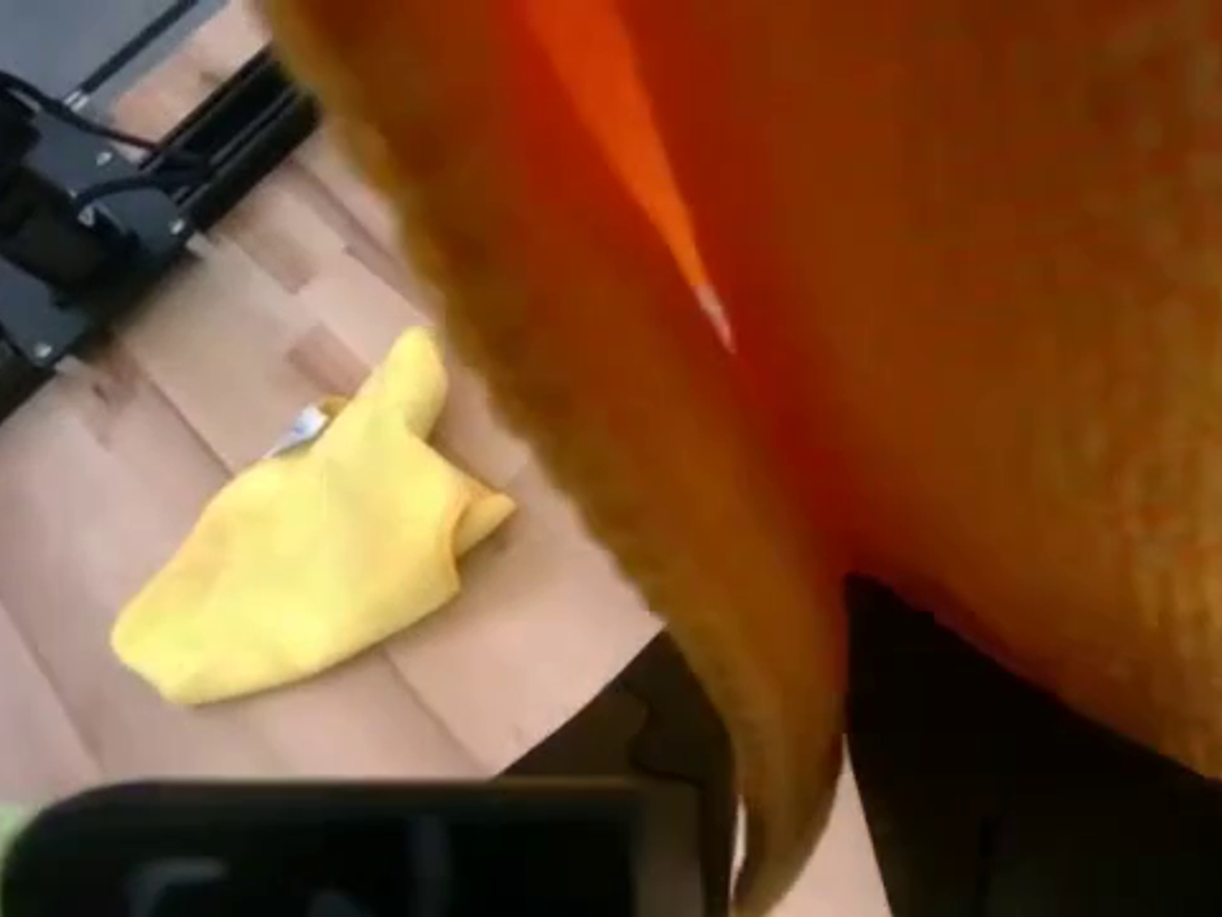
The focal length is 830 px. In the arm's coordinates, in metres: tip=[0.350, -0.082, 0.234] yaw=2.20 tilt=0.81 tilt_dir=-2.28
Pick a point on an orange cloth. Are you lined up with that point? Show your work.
Orange cloth: pixel (1073, 230)
Spot straight below the gripper: (900, 756)
Gap right in the image ≈ 0.027 m
Gap up in the image ≈ 0.012 m
Image right, in the arm's axes = (cos(yaw), sin(yaw)) = (cos(2.20), sin(2.20)) = (-0.589, 0.808)
Image up, in the arm's axes = (-sin(yaw), cos(yaw)) = (-0.808, -0.589)
Move = gap right * image right + gap up * image up = 0.027 * (-0.589, 0.808) + 0.012 * (-0.808, -0.589) = (-0.026, 0.015) m
Goal = tip + move = (0.350, -0.082) + (-0.026, 0.015) = (0.324, -0.067) m
Distance to move = sqrt((-0.026)^2 + 0.015^2) = 0.030 m
Lined up (within 0.02 m)? 0.030 >= 0.02, so no
